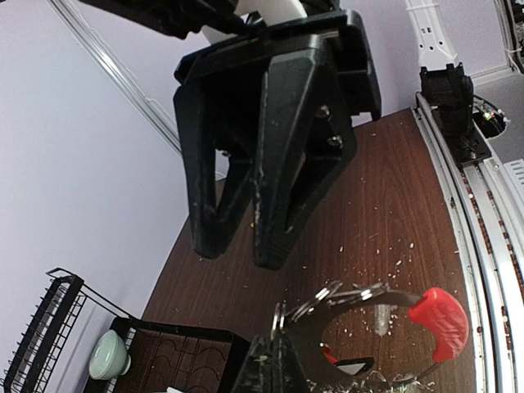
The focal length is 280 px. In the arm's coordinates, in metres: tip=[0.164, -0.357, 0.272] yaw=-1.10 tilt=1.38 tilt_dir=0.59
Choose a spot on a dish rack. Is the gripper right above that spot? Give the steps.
Dish rack: at (191, 359)
Spot straight below the gripper: below the picture
Gap right in the picture ≈ -0.318 m
Gap up in the picture ≈ 0.119 m
Picture right, in the arm's axes = (cos(yaw), sin(yaw)) = (cos(-1.10), sin(-1.10)) = (0.454, -0.891)
Picture up, in the arm's axes = (-sin(yaw), cos(yaw)) = (0.891, 0.454)
Move = gap right × picture right + gap up × picture up = -0.318 × (0.454, -0.891) + 0.119 × (0.891, 0.454) = (-0.038, 0.337) m
Goal = tip + move = (0.164, -0.357) + (-0.038, 0.337) = (0.126, -0.020) m
Distance to move = √((-0.038)² + 0.337²) = 0.339 m
Lined up (within 0.02 m)? 0.339 ≥ 0.02, so no
